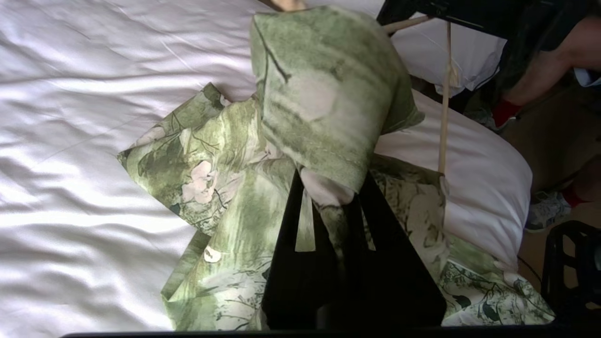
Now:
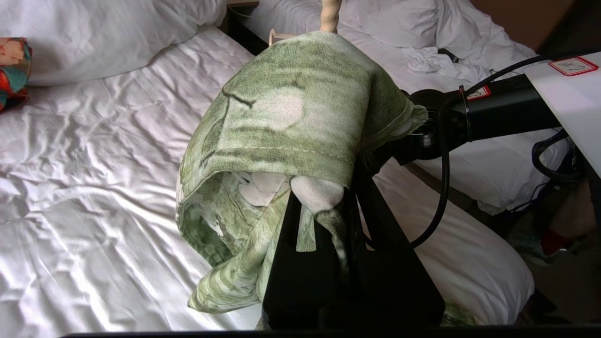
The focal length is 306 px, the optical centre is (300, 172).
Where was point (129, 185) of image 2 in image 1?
out of view
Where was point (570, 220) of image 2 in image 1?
[526, 87]
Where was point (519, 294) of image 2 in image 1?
[527, 202]
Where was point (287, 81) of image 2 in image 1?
moved
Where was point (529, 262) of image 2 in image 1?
hidden
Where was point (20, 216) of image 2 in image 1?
out of view
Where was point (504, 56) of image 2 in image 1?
out of view
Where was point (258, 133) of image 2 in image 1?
moved
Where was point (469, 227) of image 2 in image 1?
[463, 130]
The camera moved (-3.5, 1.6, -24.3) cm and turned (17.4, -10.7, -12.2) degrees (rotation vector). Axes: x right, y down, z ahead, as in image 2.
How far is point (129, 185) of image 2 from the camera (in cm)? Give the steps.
In image 1: out of view, so can't triangulate
Depth ≈ 56.6 cm
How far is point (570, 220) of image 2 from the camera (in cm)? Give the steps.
In image 1: (526, 87)
Lens distortion: small
Corrected for the turn = (526, 87) rotated by (-17.4, 10.7, 12.2) degrees = (630, 239)
Shift in x = 630 - 570 = 60 px
Pixels from centre = 630 - 300 = 330 px
Depth = (focal length × move right - pixels from centre × move ahead) / shift = (306 × (-3.5) - 330 × (-24.3)) / 60 = (-1071 - (-8019)) / 60 = 6948 / 60 = 115.8 cm
